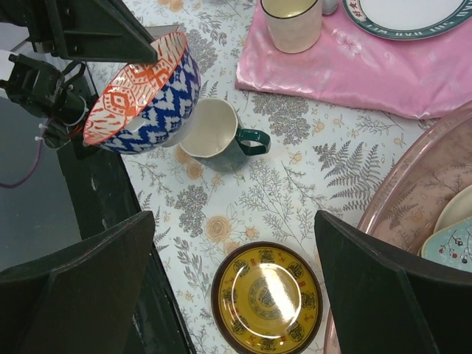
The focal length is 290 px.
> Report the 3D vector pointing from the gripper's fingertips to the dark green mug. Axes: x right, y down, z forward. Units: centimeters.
(-2.4, -7.1, 23.0)
